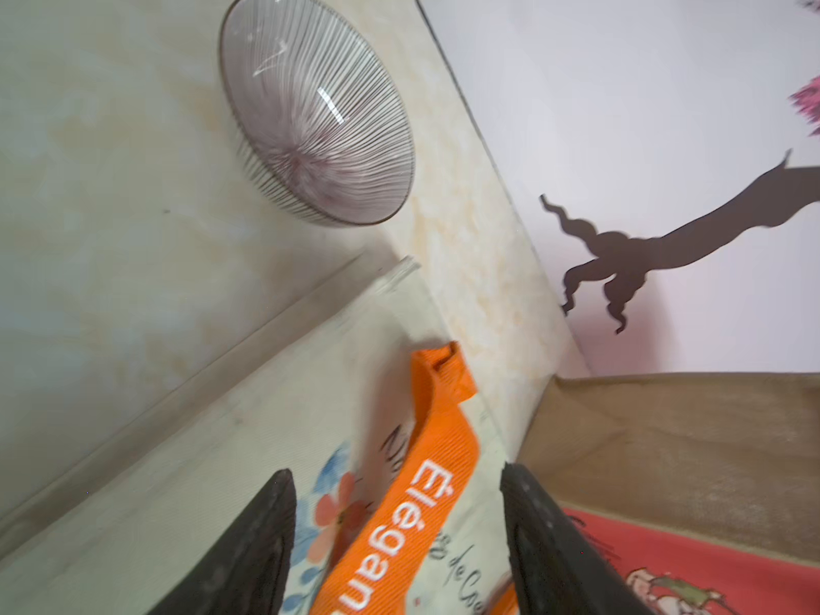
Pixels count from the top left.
1. From this vantage point, how far off is the orange strap at x=369, y=581? Round it.
About 0.17 metres
2. What lateral and vertical jog brings the TCP onto the line toward the orange strap at x=369, y=581? Round it.
Left by 0.01 metres; down by 0.11 metres
